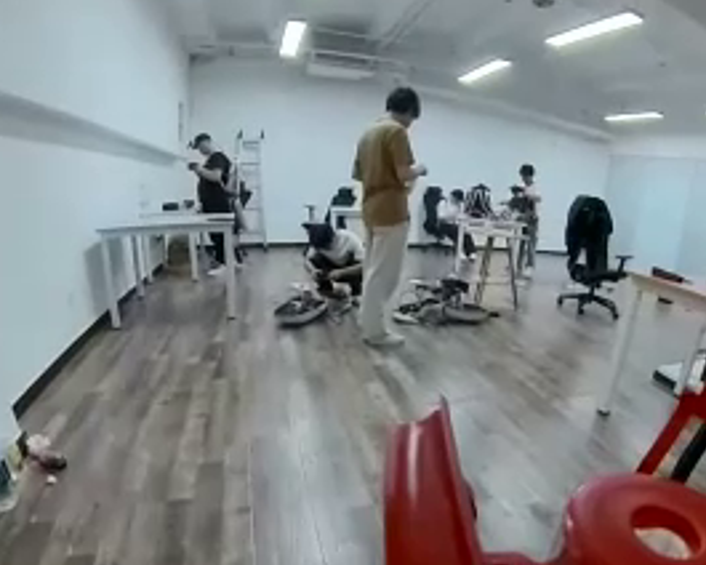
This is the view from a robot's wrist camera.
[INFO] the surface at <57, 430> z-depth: 5.1 ft.
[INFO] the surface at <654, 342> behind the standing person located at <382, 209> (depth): 1.3 ft.
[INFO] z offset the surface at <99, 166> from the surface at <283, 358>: 2.1 ft.
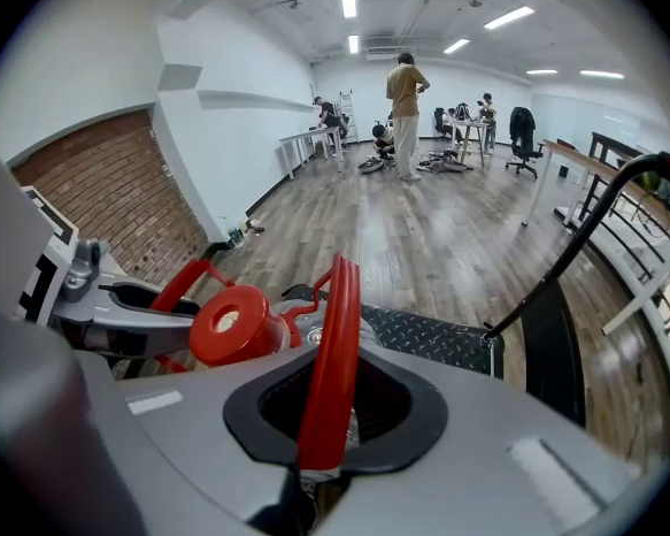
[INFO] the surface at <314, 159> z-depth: 13.1 ft.
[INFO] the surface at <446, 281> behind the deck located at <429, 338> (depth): 1.1 ft.
